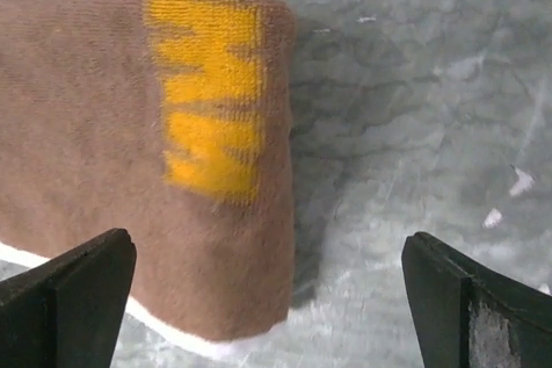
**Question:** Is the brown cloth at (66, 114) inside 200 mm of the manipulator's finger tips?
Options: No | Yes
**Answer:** Yes

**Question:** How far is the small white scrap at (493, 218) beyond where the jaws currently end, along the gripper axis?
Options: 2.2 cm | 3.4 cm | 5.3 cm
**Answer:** 2.2 cm

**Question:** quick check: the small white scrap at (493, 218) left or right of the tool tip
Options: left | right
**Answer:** right

